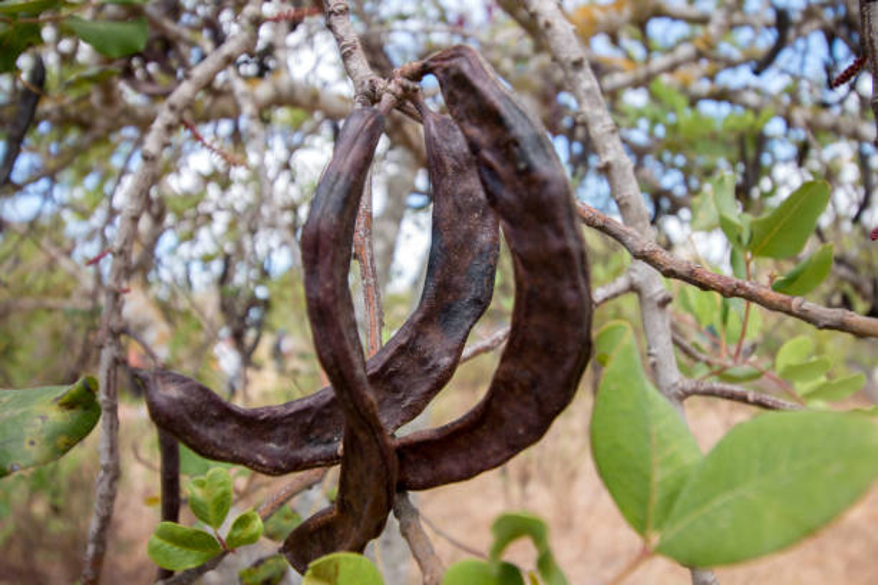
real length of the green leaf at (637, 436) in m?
about 0.058 m

